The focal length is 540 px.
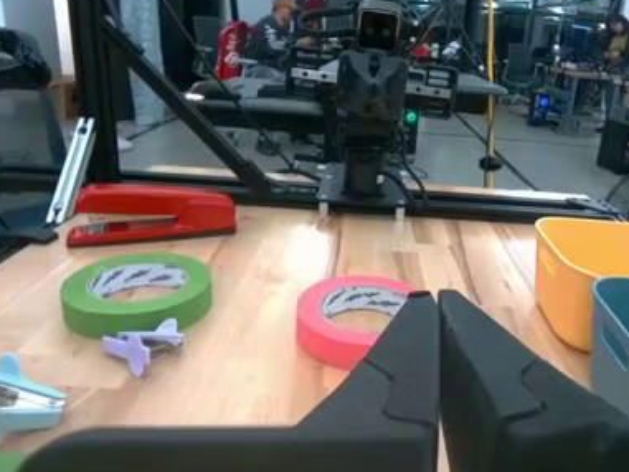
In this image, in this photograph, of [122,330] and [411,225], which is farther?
[411,225]

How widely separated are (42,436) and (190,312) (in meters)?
0.145

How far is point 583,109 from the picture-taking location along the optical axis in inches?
221.49

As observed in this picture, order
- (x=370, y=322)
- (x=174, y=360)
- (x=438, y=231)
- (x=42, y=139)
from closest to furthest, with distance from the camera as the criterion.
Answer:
(x=174, y=360) < (x=370, y=322) < (x=438, y=231) < (x=42, y=139)

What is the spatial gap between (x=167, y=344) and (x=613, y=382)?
324 mm

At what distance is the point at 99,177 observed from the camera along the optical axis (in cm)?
78.1

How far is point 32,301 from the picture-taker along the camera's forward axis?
0.504 m

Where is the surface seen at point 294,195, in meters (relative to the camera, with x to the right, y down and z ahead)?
(-0.025, -0.058, 0.771)

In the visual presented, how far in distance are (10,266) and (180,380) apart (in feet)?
0.903

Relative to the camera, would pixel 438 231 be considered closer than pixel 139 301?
No

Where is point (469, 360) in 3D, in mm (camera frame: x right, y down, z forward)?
(22, 18, 74)

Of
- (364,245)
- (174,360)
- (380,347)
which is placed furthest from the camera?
(364,245)

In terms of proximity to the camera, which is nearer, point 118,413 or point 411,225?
point 118,413

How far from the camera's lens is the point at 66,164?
2.374 ft

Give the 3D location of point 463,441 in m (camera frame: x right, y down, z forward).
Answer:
(0.022, 0.031, 0.078)

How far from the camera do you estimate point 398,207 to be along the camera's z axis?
741 mm

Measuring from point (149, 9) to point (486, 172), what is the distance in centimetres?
453.9

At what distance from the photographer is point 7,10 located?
15.820ft

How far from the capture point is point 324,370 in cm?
41.2

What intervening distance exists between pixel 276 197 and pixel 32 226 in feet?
0.967

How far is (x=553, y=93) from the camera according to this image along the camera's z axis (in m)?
5.533

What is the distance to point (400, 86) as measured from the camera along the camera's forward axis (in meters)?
0.552

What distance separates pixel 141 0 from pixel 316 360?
17.423 feet
